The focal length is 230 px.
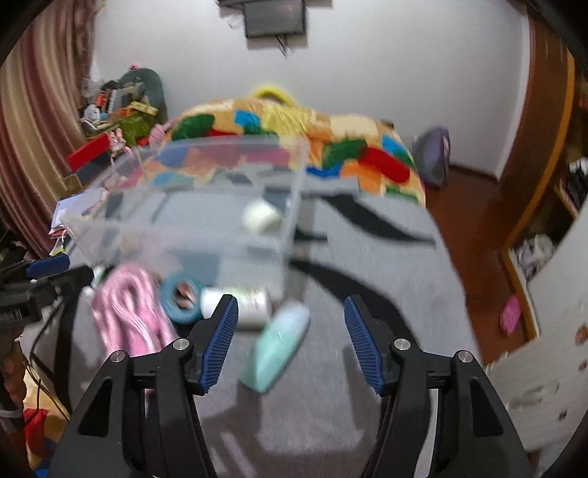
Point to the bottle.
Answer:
[242, 302]

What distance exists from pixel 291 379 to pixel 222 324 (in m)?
0.083

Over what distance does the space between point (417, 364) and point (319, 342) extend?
10.4cm

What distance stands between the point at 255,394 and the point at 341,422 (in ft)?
0.203

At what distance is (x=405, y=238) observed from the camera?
0.736 ft

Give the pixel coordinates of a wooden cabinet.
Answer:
[544, 147]

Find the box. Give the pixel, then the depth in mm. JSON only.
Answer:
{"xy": [206, 199], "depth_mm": 283}

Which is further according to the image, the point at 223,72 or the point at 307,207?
the point at 223,72

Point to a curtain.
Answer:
(37, 129)

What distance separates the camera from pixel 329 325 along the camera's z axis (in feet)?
0.539

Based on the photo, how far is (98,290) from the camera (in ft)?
0.515

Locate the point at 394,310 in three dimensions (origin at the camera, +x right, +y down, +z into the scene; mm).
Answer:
(87, 54, 167)

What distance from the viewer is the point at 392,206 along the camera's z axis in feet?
0.881

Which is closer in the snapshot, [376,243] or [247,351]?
[247,351]

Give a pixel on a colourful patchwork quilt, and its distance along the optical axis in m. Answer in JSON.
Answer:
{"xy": [294, 132], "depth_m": 0.752}

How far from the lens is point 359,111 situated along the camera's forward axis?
1421 millimetres

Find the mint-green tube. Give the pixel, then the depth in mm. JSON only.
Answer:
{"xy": [279, 346], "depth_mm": 142}

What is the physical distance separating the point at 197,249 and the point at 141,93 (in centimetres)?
188.2

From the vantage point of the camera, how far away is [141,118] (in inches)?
49.21

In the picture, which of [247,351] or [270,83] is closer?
[247,351]

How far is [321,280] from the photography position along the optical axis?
0.195 m

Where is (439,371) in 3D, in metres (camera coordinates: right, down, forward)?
(0.054, 0.046, 0.059)

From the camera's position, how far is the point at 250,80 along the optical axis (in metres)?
1.313
